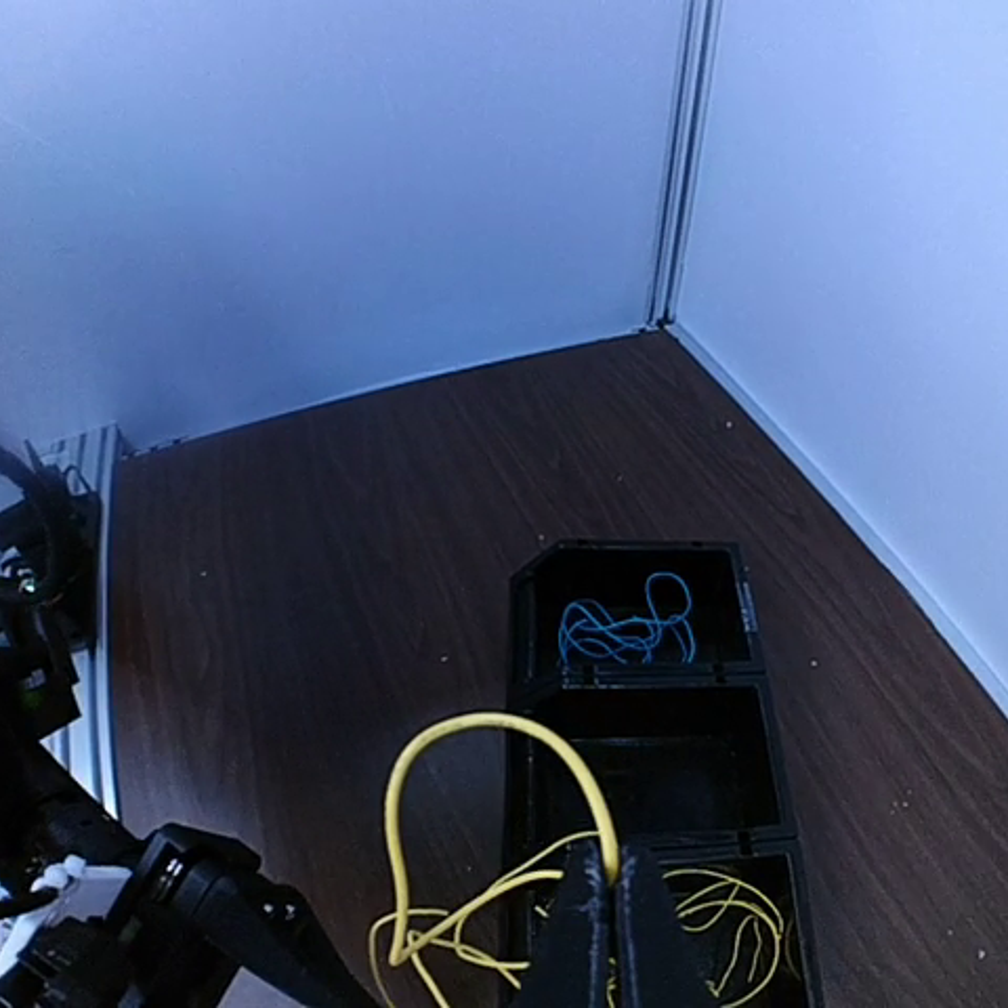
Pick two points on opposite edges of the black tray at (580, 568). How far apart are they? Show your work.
True size ≈ 17.9 cm
Edge pixels: (514, 616), (751, 602)
Size in the image = √((751 − 514)² + (616 − 602)²) = 237 px
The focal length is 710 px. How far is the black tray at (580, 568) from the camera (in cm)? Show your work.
Depth = focal length × true size / size in the image = 710 × 17.9 / 237 = 53.6 cm
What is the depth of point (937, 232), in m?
0.53
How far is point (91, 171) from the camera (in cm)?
50.9
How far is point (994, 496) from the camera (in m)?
0.55
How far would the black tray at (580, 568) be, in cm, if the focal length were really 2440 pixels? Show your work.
Depth = focal length × true size / size in the image = 2440 × 17.9 / 237 = 184.3 cm
